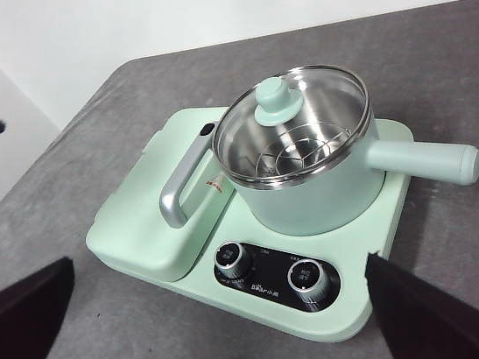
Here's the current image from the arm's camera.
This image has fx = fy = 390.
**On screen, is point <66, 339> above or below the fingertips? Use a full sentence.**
In the photo, point <66, 339> is below the fingertips.

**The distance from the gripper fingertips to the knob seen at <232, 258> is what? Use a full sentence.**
The separation between the fingertips and the knob seen at <232, 258> measures 277 mm.

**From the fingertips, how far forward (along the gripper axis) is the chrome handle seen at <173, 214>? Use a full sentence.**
Depth-wise, along the approach, the chrome handle seen at <173, 214> lies in front of the fingers by 278 mm.

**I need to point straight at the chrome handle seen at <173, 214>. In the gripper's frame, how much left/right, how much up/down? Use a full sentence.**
Aligning the claw with the chrome handle seen at <173, 214> in the gripper frame takes 49 mm left and 124 mm down.

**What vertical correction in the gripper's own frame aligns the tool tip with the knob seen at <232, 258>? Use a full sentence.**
The TCP, moving up or down in the tool frame to center on the knob seen at <232, 258>, needs to go 150 mm down.

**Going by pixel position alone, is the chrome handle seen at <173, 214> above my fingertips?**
Yes.

